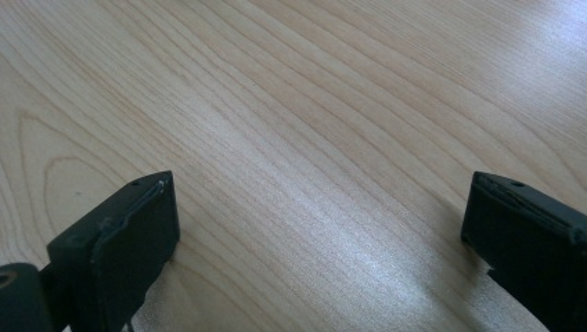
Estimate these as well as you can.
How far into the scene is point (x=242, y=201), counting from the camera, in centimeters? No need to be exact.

Roughly 10 centimetres.

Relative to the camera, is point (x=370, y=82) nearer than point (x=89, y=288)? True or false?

False.

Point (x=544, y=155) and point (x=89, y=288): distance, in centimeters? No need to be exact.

Roughly 14 centimetres.

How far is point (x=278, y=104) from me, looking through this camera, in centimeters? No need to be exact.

Roughly 12 centimetres.

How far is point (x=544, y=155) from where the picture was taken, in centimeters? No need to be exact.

Roughly 11 centimetres.

